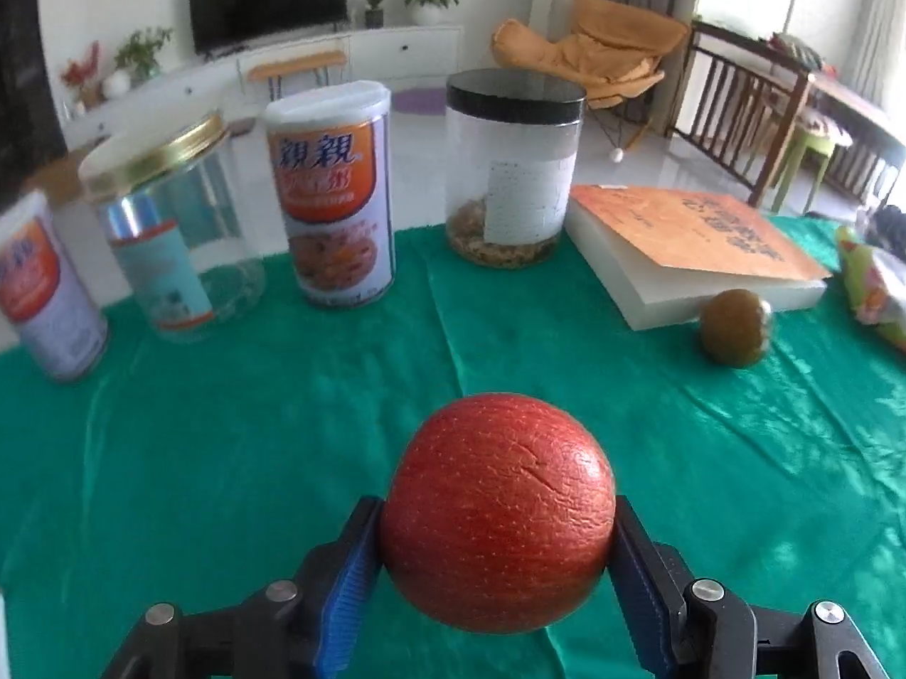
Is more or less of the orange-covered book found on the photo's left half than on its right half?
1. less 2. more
1. less
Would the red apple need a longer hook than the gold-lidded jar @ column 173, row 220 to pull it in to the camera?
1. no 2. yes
1. no
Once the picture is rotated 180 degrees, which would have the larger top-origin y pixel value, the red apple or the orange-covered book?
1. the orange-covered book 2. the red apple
1. the orange-covered book
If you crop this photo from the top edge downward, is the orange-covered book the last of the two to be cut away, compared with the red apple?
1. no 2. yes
1. no
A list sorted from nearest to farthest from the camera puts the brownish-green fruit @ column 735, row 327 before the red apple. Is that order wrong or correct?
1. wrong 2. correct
1. wrong
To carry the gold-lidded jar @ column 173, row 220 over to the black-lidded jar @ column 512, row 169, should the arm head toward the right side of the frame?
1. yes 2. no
1. yes
